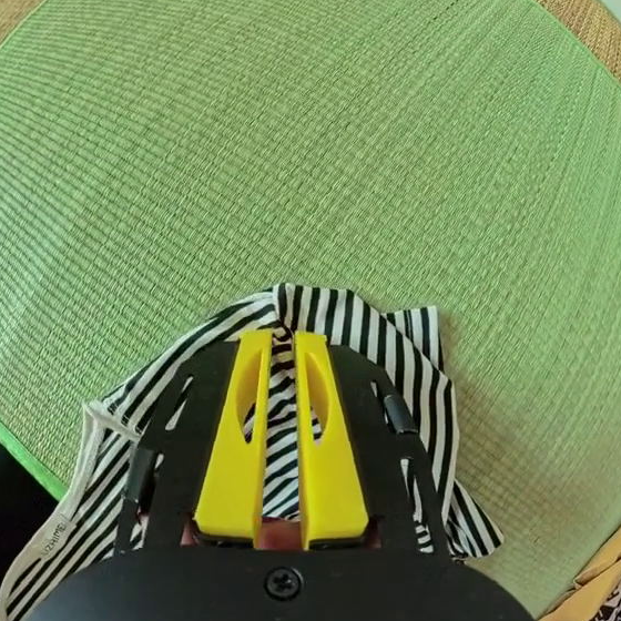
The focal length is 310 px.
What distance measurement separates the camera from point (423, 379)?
14.4 centimetres

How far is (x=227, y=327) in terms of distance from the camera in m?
0.136

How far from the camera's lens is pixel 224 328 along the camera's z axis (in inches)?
5.36

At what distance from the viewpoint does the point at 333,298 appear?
146 millimetres

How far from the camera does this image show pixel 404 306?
15.0 cm

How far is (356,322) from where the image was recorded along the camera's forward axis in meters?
0.145

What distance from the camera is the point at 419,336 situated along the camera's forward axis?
147 mm
